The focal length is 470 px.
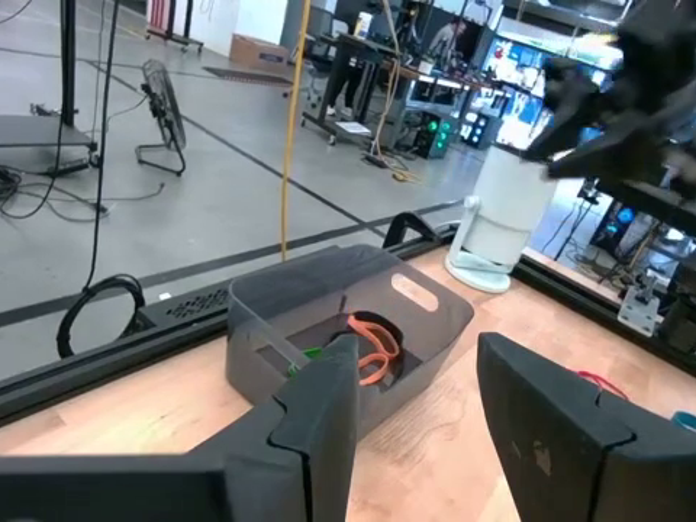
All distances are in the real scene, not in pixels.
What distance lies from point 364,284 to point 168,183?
253.3cm

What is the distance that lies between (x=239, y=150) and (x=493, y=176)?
10.610ft

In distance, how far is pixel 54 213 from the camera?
2122 mm

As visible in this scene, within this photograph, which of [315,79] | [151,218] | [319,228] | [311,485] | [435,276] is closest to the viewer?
[311,485]

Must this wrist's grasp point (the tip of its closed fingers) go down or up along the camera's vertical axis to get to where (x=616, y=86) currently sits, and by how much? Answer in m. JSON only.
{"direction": "up", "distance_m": 0.162}

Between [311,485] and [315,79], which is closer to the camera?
[311,485]

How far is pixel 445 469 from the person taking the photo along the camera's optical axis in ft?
1.177

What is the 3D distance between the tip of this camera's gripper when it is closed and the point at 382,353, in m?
0.342

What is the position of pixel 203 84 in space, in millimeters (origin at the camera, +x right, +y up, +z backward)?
(-1534, 1882, -5096)

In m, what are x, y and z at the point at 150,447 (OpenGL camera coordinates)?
(-0.128, -0.121, -0.309)

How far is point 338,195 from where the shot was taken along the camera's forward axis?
11.124ft

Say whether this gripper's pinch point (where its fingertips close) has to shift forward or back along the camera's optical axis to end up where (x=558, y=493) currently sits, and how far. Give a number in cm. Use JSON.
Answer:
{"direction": "back", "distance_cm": 4.1}

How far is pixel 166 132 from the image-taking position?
292.3cm

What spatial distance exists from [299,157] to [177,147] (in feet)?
3.867

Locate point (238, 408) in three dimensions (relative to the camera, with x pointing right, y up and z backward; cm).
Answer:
(-8.2, -11.1, -35.7)

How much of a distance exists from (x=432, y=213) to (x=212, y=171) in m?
1.637

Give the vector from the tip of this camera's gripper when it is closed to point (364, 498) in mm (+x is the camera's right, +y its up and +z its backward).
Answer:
(-4, -142, -209)

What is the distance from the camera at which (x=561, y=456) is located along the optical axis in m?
0.066

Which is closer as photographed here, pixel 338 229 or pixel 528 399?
pixel 528 399

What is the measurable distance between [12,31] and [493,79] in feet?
15.046

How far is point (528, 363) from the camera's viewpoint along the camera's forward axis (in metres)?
0.084

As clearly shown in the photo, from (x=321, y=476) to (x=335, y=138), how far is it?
4860 mm

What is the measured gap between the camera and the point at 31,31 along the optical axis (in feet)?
14.682

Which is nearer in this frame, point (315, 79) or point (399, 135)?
point (399, 135)

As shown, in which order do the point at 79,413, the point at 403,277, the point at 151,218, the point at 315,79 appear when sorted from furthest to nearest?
the point at 315,79, the point at 151,218, the point at 403,277, the point at 79,413

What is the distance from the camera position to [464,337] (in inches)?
21.21

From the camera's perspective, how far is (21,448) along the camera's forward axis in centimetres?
28.5
